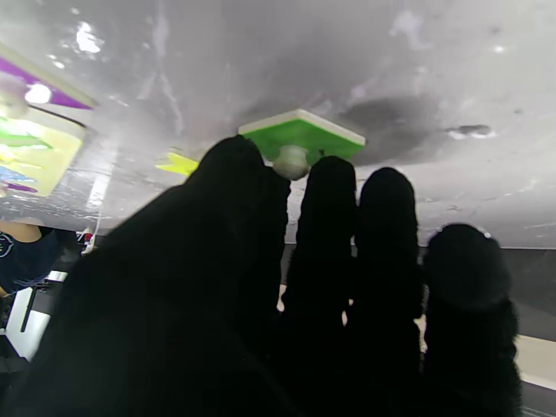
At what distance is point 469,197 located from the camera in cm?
15.8

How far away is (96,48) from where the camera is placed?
0.077 metres

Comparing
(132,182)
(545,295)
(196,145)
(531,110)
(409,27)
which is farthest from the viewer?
(545,295)

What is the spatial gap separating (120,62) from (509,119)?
10.6 cm

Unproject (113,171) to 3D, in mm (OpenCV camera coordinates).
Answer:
(-99, -22, 190)

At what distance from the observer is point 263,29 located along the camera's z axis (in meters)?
0.065

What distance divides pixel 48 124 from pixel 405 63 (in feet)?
0.442

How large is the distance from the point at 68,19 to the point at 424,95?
0.086 metres

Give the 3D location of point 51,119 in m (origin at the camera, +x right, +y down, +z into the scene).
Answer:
(-0.088, -0.035, 0.122)

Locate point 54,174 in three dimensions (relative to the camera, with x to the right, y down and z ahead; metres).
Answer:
(-0.150, -0.023, 0.211)

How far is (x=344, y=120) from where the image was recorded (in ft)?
0.320

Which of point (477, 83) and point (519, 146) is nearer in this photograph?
point (477, 83)

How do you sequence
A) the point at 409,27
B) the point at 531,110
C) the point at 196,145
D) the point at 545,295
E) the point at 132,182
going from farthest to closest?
the point at 545,295, the point at 132,182, the point at 196,145, the point at 531,110, the point at 409,27

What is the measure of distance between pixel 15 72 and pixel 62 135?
0.049 meters

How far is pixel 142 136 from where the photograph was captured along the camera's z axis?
12.9cm

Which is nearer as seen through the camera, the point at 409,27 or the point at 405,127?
the point at 409,27

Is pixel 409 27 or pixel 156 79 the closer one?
pixel 409 27

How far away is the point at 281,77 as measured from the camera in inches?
3.16

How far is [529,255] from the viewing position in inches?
11.40

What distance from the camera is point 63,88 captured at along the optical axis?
98mm

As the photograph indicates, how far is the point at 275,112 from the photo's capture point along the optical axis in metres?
0.098

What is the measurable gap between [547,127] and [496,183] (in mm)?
51
